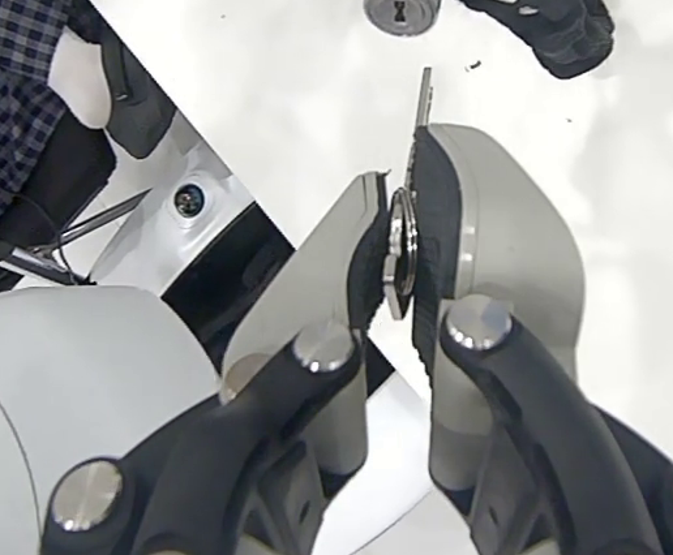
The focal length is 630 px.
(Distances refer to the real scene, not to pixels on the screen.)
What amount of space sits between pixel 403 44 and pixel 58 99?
1.653 ft

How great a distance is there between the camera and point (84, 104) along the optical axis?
2.412 feet

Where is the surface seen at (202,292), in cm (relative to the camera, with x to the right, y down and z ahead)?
(-19.3, 1.9, 93.9)

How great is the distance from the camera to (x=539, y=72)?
1.328ft

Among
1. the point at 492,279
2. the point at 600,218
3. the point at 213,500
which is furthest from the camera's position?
the point at 600,218

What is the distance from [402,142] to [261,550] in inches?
16.43

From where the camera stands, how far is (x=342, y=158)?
0.490m

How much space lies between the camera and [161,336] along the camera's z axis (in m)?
0.539

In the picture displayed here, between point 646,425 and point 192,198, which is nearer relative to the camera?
point 646,425

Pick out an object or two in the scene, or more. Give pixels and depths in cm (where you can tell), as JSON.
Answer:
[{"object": "keyhole", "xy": [402, 8], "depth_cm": 14.3}, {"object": "key", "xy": [419, 125]}]

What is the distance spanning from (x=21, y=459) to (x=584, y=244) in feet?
1.234

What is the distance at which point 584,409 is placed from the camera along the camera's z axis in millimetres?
77

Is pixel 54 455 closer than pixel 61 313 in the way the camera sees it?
Yes

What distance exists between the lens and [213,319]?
3.099ft

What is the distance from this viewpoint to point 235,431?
80 mm

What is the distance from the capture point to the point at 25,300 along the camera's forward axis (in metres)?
0.481

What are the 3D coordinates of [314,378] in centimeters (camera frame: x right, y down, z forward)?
(-0.3, 1.3, 8.5)

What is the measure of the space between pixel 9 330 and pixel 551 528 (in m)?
0.449
